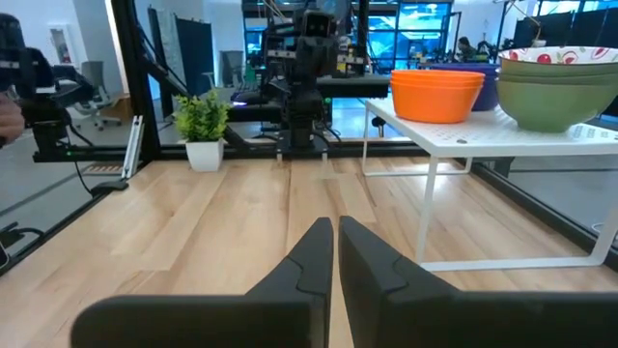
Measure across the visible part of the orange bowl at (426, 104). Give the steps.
True size ≈ 9.6 cm
Opposite edges: (394, 102), (472, 104)
Size in the image = √((472 − 394)² + (104 − 102)²) = 78 px
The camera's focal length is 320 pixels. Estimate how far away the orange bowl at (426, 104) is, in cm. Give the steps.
Depth = focal length × true size / size in the image = 320 × 9.6 / 78 = 39.4 cm
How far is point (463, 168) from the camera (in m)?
0.675
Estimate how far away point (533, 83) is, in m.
0.322
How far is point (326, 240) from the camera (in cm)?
8.4
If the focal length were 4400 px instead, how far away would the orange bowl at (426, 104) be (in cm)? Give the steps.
Depth = focal length × true size / size in the image = 4400 × 9.6 / 78 = 541.5 cm
